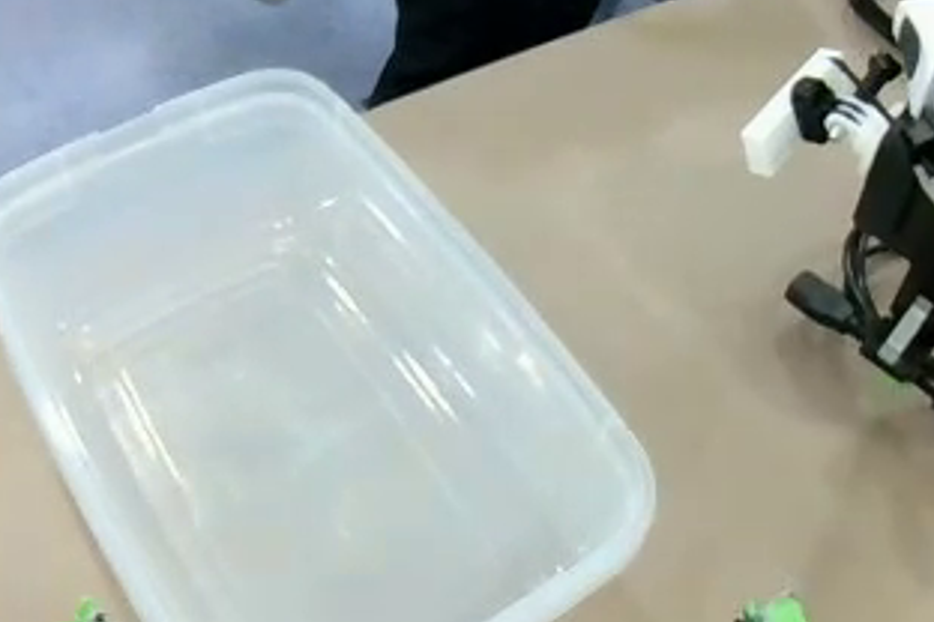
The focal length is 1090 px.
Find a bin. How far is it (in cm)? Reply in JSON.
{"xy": [300, 408], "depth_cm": 58.3}
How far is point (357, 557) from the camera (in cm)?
53.9
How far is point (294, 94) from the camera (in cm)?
56.7
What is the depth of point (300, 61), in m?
2.056
